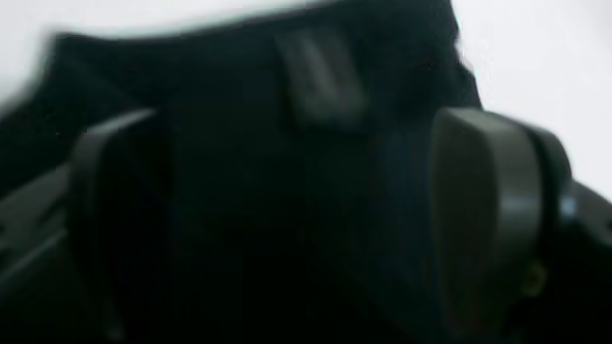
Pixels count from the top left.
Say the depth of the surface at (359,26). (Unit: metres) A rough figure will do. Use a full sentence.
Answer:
The z-distance from the camera to the surface at (359,26) is 0.21 m.
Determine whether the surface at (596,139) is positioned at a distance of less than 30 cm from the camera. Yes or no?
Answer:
Yes
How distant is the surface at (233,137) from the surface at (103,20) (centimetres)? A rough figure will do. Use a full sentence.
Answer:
In the real scene, the surface at (103,20) and the surface at (233,137) are separated by 8 cm, point to point.
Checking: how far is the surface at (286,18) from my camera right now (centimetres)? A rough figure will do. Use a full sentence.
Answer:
Relative to the camera, the surface at (286,18) sits at a depth of 22 cm.
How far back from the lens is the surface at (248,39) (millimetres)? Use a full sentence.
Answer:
The surface at (248,39) lies at roughly 213 mm from the camera.
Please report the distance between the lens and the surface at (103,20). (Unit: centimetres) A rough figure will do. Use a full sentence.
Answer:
The estimated depth of the surface at (103,20) from the camera is 22 cm.
